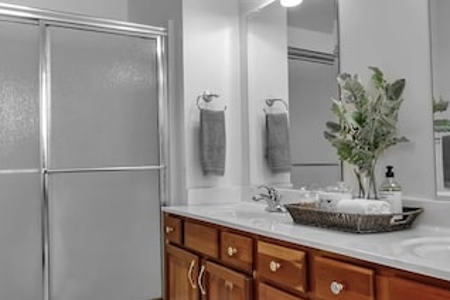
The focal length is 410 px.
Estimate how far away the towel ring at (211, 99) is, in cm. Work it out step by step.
Endpoints: (195, 102), (227, 105)
Actual span ≈ 20.9 cm
Apparent span = √((227 − 195)² + (105 − 102)²) = 32 px
Depth = focal length × actual span / apparent span = 410 × 20.9 / 32 = 267.8 cm
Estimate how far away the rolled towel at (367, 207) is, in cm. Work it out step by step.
Endpoints: (335, 206), (390, 206)
Actual span ≈ 20.0 cm
Apparent span = 390 − 335 = 55 px
Depth = focal length × actual span / apparent span = 410 × 20.0 / 55 = 149.1 cm
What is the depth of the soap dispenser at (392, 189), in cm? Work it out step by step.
Endpoints: (390, 164), (392, 213)
Actual span ≈ 19.0 cm
Apparent span = √((392 − 390)² + (213 − 164)²) = 49 px
Depth = focal length × actual span / apparent span = 410 × 19.0 / 49 = 159.0 cm
